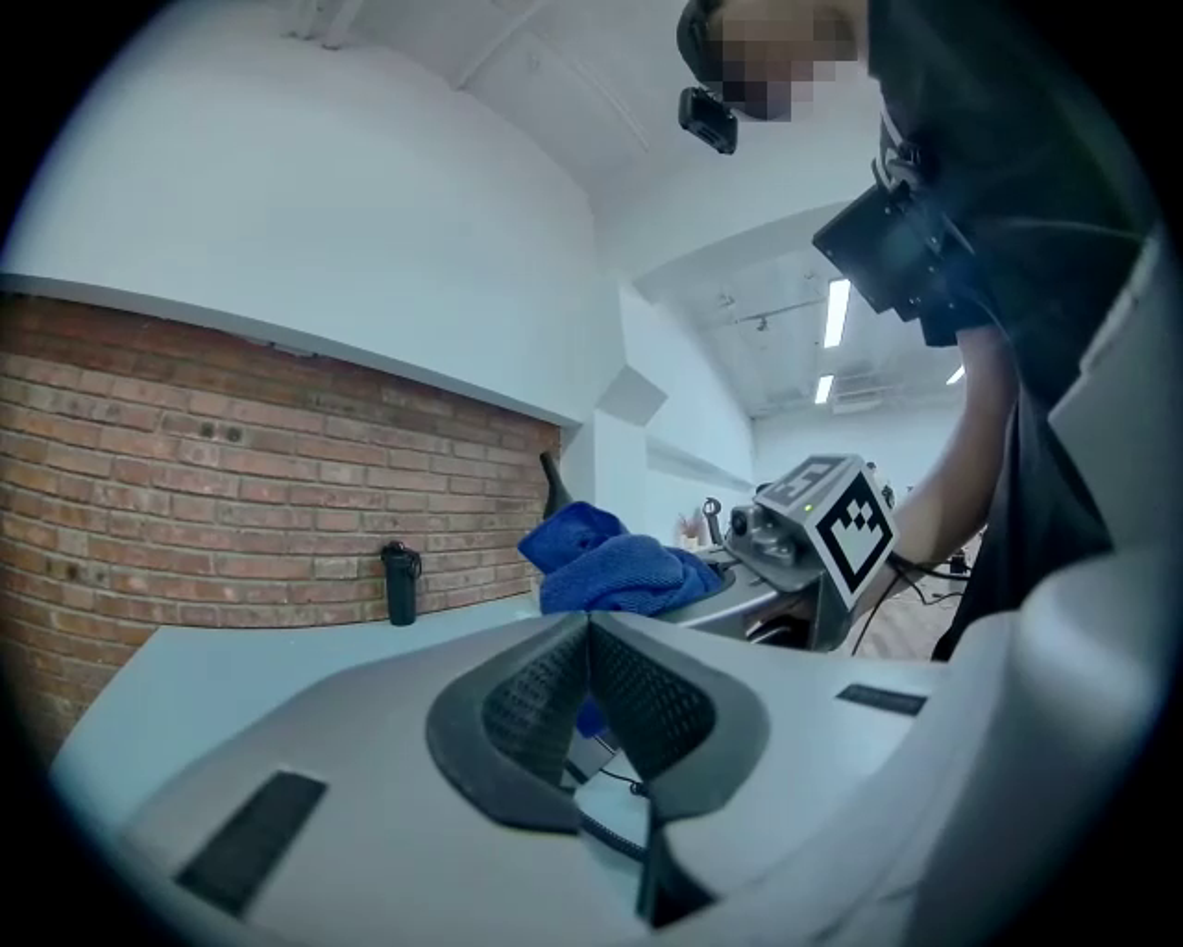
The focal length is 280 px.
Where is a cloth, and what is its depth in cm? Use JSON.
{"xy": [594, 563], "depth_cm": 14.2}
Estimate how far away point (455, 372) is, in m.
0.70
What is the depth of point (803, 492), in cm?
14.3
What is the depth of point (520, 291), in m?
0.89
